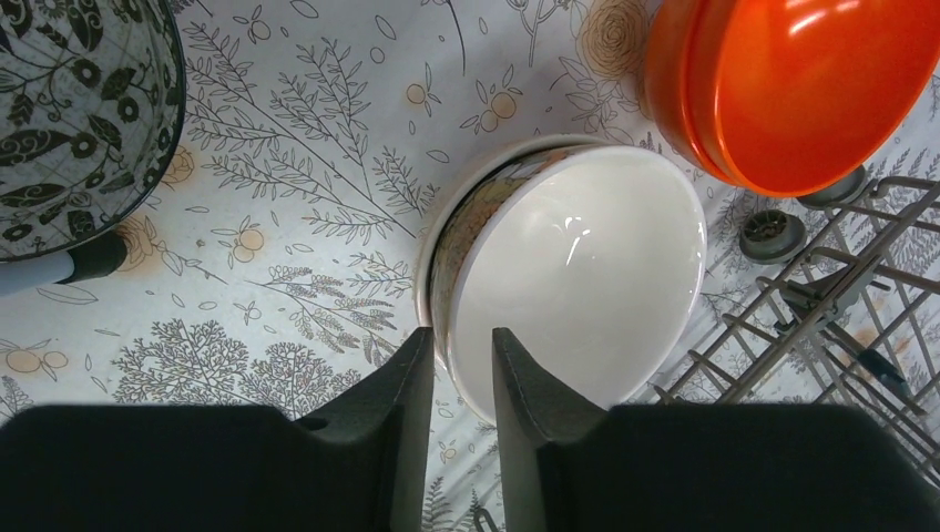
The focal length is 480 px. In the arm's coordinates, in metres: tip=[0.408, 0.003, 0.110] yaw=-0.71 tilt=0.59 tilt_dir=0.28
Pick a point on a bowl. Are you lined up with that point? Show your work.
Bowl: pixel (569, 261)
Going straight down, the gripper lands at: (455, 317)
Error right in the picture ≈ 0.072 m
Error up in the picture ≈ -0.008 m, ignoring height (the point only appears above the landing spot because of the viewpoint)
Picture right, in the arm's axes = (cos(yaw), sin(yaw)) = (cos(-0.71), sin(-0.71)) = (0.758, -0.652)
Picture up, in the arm's axes = (-sin(yaw), cos(yaw)) = (0.652, 0.758)
Move = error right × picture right + error up × picture up = 0.072 × (0.758, -0.652) + (-0.008) × (0.652, 0.758) = (0.049, -0.053) m
Target = tip + move = (0.408, 0.003) + (0.049, -0.053) = (0.457, -0.050) m
Length of the move = √(0.049² + (-0.053)²) = 0.072 m
Lined up (within 0.02 m)? 0.072 ≥ 0.02, so no
